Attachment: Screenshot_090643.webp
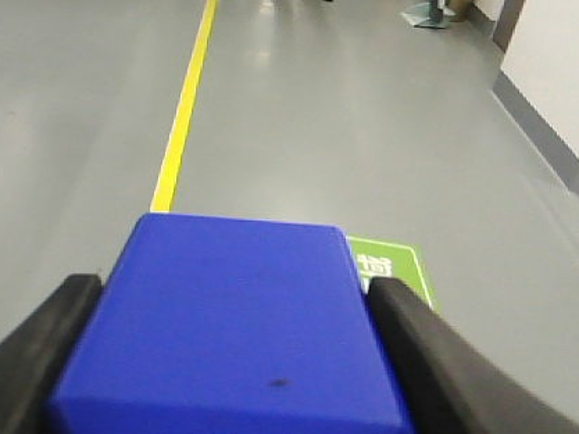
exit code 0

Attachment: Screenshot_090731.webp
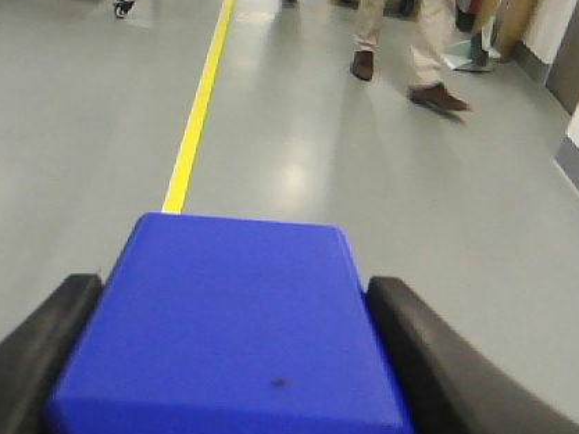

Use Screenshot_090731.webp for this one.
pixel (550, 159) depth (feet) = 9
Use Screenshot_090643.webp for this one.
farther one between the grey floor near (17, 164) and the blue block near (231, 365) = grey floor
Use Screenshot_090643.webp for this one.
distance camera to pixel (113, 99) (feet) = 8
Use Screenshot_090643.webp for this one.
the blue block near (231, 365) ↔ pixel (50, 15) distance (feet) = 11
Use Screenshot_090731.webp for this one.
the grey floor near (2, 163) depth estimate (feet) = 7
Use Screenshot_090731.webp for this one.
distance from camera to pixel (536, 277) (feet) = 7
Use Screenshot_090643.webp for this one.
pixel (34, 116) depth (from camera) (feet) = 7
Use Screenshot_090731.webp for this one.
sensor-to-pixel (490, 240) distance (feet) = 7
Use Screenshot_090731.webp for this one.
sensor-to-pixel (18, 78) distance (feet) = 8
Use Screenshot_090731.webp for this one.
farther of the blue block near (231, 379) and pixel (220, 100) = pixel (220, 100)
